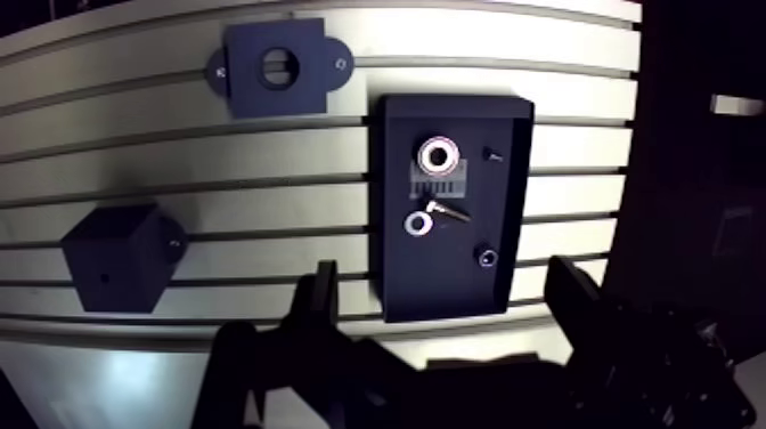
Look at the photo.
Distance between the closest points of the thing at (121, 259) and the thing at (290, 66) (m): 0.114
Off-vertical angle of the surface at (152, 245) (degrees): 2
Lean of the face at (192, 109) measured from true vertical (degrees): 90
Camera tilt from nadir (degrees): 25
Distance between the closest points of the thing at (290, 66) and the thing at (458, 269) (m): 0.032
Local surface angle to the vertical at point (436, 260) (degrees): 89
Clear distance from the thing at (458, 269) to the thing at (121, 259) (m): 0.174
